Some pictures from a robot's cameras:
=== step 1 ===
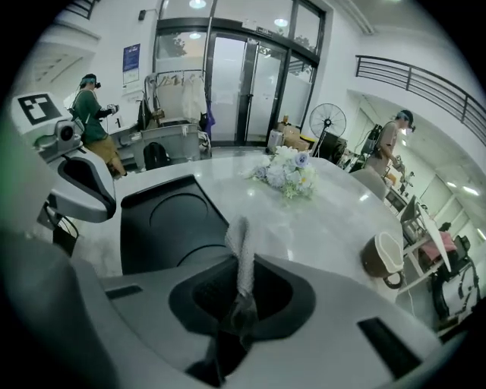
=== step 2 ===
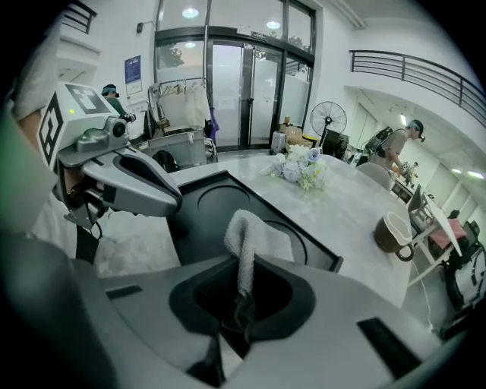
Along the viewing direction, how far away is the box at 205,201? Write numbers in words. Seven inches
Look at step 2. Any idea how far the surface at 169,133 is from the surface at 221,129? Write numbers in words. Forty-one inches
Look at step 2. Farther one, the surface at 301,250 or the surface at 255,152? The surface at 255,152
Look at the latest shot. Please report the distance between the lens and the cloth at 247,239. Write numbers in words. Four inches
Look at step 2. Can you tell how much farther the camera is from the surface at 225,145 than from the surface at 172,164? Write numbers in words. Forty-two inches
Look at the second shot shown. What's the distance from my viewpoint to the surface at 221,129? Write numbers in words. Eighty-seven inches
